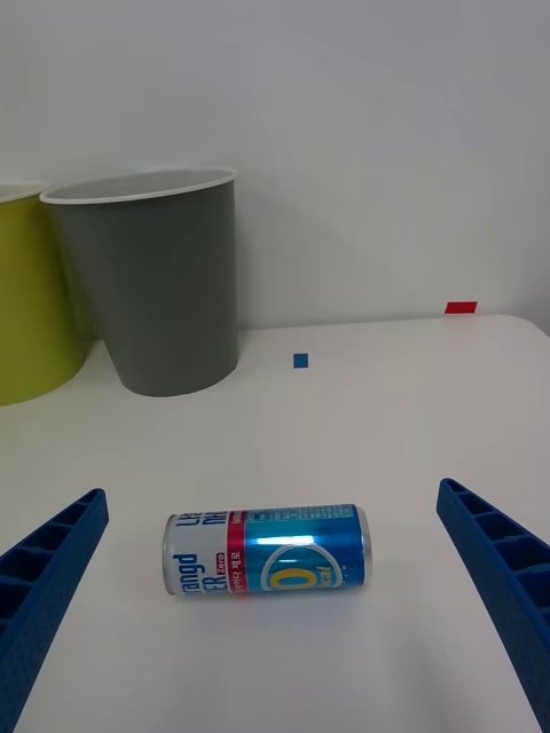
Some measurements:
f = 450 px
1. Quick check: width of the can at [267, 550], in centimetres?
~5.1 centimetres
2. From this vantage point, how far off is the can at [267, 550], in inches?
~11.2 inches
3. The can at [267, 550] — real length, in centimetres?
~13.3 centimetres
